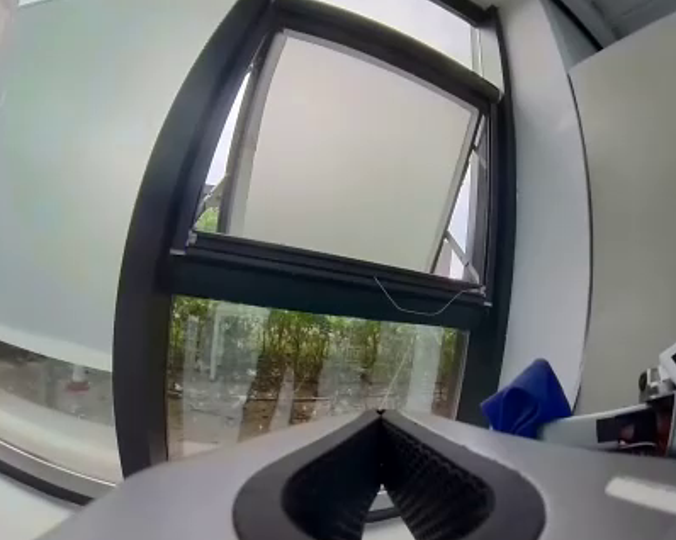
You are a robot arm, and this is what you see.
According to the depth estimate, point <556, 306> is 51 cm from the camera.
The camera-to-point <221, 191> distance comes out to 78 cm.
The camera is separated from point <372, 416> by 10 cm.
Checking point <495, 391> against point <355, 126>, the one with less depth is point <495, 391>.
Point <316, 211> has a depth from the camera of 83 cm.
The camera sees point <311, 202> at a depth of 83 cm.
